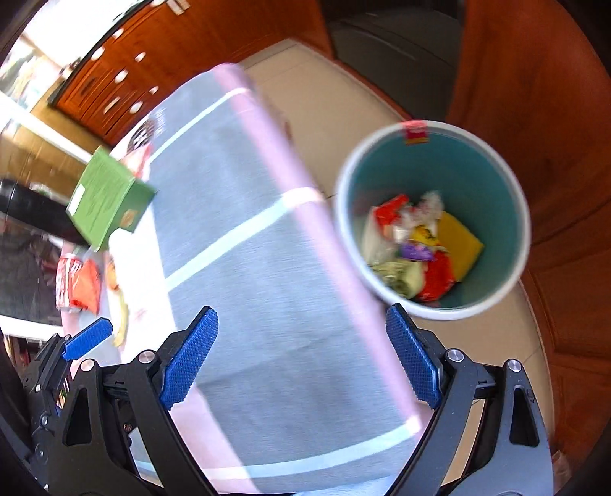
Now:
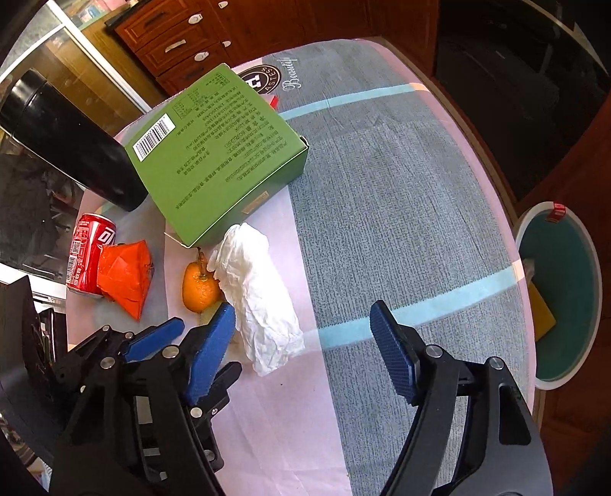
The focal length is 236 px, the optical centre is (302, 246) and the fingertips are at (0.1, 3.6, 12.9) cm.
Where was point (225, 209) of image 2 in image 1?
[106, 226]
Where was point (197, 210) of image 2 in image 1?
[96, 232]
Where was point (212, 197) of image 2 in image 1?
[100, 223]
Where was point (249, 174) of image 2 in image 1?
[112, 205]
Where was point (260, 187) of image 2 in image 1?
[120, 210]
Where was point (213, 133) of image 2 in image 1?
[97, 190]
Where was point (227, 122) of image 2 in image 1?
[101, 181]
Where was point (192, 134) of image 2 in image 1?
[90, 192]
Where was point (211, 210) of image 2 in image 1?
[101, 230]
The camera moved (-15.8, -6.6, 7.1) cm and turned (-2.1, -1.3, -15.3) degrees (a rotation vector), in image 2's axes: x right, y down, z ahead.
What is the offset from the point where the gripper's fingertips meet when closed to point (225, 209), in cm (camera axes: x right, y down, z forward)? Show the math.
In image 1: (106, 226)
Lens distortion: too large to triangulate
Depth: about 13.1 cm
Right of the camera: about -4.5 cm
Down from the camera: about -2.1 cm
From the fingertips = (right, down, depth) - fingertips = (-4.5, -2.1, 13.1) - (0.1, 3.6, 12.9) = (-4.6, -5.7, 0.2) cm
Would the fingertips close on that exact spot? no
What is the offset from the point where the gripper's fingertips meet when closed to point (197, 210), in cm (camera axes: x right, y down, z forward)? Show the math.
In image 1: (96, 232)
Lens distortion: too large to triangulate
Depth: about 12.9 cm
Right of the camera: about -6.2 cm
Down from the camera: about -2.1 cm
From the fingertips = (right, down, depth) - fingertips = (-6.2, -2.1, 12.9) - (0.1, 3.6, 12.9) = (-6.3, -5.7, 0.0) cm
Would the fingertips close on that exact spot? no
